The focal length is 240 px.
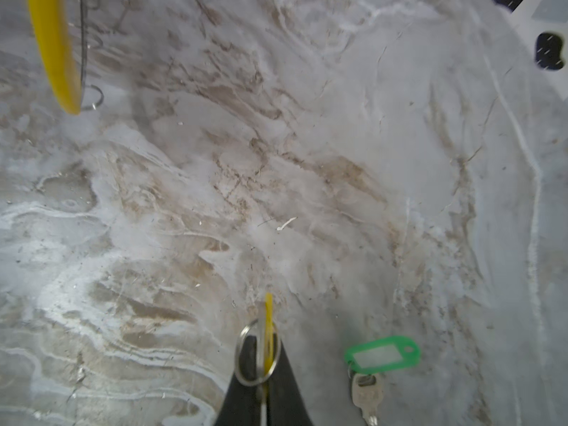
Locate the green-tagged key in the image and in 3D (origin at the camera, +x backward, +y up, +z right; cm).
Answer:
(382, 354), at (-16.4, -8.7, 6.3)

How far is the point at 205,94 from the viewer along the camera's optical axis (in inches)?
7.57

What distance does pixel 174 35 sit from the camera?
19.6cm

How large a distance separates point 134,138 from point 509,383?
1.141 ft

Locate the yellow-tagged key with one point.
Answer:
(268,317)

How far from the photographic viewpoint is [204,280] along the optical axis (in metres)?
0.161

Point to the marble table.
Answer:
(185, 185)

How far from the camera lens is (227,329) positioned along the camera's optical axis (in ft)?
0.520

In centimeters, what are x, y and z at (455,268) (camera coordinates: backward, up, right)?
(-22.4, -4.5, 14.8)

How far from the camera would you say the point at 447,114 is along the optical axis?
0.267 metres

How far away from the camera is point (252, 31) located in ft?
0.724

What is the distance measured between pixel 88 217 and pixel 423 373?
264 millimetres

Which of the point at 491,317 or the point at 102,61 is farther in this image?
the point at 491,317

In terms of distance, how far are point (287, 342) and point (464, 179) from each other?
0.737 feet

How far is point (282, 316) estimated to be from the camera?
0.563ft

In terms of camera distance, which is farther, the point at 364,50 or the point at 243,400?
the point at 364,50

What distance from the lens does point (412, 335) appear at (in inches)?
7.79

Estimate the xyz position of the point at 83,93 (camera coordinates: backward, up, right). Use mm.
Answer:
(-164, 84, -150)

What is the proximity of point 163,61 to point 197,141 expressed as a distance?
0.072 meters

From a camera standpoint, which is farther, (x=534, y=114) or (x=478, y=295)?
(x=534, y=114)
